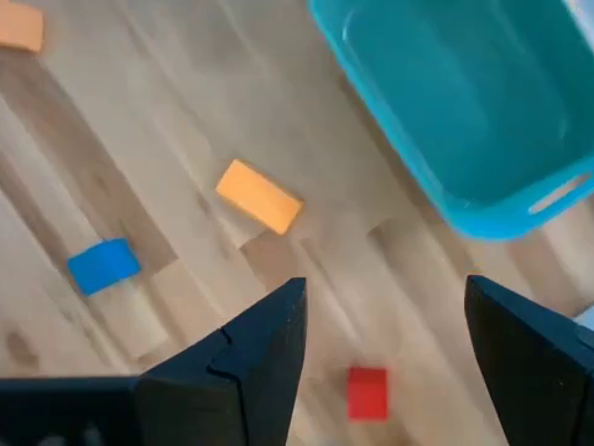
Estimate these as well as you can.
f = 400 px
<question>If the camera photo were rotated 180 degrees, which side of the red block at (x=368, y=393) would the blue block at (x=105, y=265) appear on: left or right?</question>
<answer>Right</answer>
<question>Which border of the frame, left or right, lies nearest the blue block at (x=105, y=265)?</question>
<answer>Left</answer>
<question>For a person facing the camera, which one is on their left, the red block at (x=368, y=393) or the orange block at (x=259, y=196)?</question>
<answer>The red block</answer>
<question>As the wrist camera sees it, which direction, left or right, brings the gripper toward contact with the orange block at (x=259, y=196)?</question>
<answer>Left</answer>
<question>If paint floods the photo upward from the bottom, does the orange block at (x=259, y=196) stay clear of it longer than the red block at (x=368, y=393)?</question>
<answer>Yes</answer>
